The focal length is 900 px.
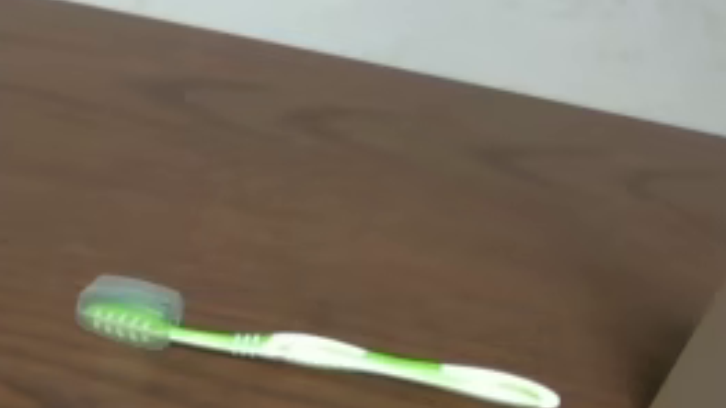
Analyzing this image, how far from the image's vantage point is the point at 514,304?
0.414 metres

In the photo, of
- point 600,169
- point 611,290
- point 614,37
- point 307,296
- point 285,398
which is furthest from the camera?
point 614,37

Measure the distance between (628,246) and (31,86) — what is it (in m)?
0.330

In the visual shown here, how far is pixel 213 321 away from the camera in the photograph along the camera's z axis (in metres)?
0.357

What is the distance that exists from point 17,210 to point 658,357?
0.292m

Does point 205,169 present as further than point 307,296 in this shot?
Yes

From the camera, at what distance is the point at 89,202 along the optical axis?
1.328 feet

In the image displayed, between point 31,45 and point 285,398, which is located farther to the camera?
point 31,45

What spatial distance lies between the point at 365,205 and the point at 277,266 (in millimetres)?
77

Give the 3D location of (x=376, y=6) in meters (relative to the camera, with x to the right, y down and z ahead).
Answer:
(0.009, -0.126, 0.589)

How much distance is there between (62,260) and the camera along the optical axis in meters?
0.366

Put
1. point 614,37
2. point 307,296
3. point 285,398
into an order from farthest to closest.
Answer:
point 614,37
point 307,296
point 285,398

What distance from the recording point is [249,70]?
557 millimetres

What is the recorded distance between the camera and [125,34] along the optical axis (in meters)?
0.560

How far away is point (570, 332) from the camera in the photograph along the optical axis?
40.6 cm

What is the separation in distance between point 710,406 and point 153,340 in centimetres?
20.2

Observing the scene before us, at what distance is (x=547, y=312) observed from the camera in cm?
41.5

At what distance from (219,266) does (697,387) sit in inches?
7.82

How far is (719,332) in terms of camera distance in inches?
12.14

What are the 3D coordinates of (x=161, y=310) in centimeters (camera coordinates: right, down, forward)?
(-7.6, 4.0, 33.7)

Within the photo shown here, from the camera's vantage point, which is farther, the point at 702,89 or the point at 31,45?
the point at 702,89

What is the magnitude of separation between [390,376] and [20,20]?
13.25 inches

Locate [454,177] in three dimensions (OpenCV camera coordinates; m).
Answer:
(0.051, -0.014, 0.506)
